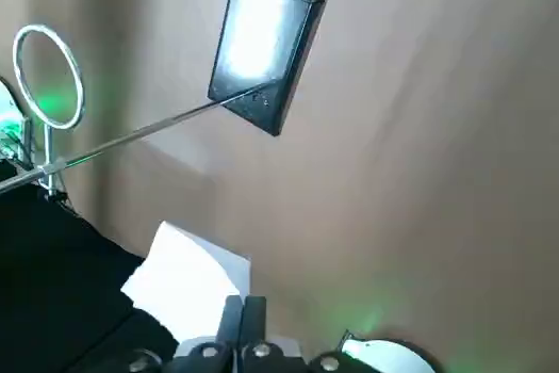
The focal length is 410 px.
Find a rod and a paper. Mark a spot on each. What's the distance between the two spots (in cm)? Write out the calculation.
Rod: pixel (48, 168), depth ≈ 35.8 cm
Paper: pixel (182, 285), depth ≈ 17.5 cm
Gap across the image ≈ 16.4 cm
Depth gap = 35.8 − 17.5 = 18.3 cm
Distance = √(gap across the image² + depth gap²) = √(16.4² + 18.3²) = 24.6 cm
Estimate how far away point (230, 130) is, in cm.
66.8
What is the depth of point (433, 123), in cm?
49.8
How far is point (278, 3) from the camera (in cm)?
52.3
